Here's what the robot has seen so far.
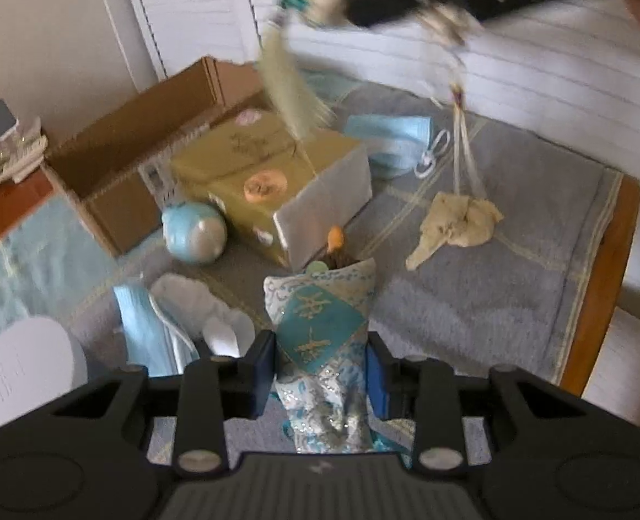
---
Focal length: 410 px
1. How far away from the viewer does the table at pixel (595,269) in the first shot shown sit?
249 mm
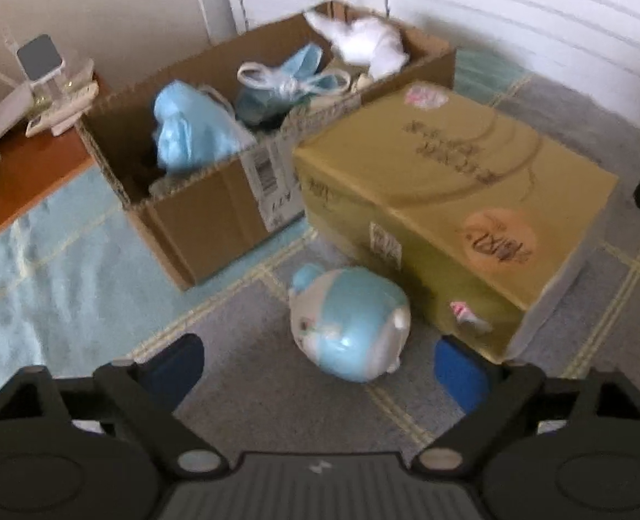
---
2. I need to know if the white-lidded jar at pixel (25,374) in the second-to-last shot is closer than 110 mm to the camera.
nope
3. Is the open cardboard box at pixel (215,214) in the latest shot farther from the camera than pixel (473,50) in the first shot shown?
nope
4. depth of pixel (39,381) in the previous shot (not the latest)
182 mm
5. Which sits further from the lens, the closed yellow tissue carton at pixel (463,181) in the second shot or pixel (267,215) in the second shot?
pixel (267,215) in the second shot
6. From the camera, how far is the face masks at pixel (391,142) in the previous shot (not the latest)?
326 mm
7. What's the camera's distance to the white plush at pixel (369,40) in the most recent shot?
248 mm
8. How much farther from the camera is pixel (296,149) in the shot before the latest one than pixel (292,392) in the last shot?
108 mm
